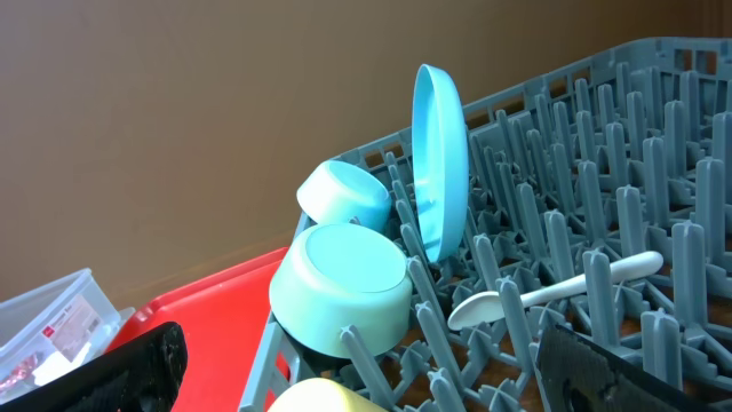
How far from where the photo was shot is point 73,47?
0.53m

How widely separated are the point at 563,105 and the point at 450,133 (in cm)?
25.3

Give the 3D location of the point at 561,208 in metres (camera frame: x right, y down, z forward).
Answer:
(0.206, 0.004, 0.384)

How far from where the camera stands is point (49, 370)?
46.4cm

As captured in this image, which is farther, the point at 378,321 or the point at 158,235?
the point at 158,235

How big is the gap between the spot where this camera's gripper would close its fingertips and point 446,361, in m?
0.17

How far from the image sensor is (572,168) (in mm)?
446

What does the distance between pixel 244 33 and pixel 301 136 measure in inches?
6.51

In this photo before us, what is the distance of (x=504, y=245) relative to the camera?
37.5 centimetres

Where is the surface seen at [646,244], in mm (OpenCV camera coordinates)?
(231, 32, 298)

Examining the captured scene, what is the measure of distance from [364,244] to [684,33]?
0.58 m

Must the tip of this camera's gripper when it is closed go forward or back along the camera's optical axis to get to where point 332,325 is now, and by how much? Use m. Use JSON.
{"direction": "forward", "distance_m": 0.156}

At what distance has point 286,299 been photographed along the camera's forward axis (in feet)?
0.87

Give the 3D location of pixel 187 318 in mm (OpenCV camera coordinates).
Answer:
(-248, 161, 522)

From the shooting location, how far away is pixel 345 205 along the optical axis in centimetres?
40.7

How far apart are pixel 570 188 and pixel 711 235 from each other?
0.12 m

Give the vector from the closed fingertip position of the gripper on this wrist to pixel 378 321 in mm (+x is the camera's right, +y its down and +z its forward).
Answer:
(11, 45, 162)

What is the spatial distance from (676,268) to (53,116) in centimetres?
78.0

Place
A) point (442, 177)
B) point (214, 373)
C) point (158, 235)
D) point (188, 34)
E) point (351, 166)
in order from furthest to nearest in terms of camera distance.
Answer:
point (158, 235) → point (188, 34) → point (351, 166) → point (214, 373) → point (442, 177)

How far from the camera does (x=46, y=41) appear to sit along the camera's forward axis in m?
0.53

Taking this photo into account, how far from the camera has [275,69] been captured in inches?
21.43

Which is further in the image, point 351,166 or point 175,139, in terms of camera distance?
point 175,139

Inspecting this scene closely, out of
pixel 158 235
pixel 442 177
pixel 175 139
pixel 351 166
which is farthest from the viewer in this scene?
pixel 158 235

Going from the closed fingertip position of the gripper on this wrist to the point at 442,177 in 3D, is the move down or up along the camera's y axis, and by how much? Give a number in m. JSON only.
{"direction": "up", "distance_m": 0.055}

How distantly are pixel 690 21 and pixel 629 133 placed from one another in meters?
0.27

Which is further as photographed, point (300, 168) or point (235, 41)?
point (300, 168)

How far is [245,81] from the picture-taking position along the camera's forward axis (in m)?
0.55
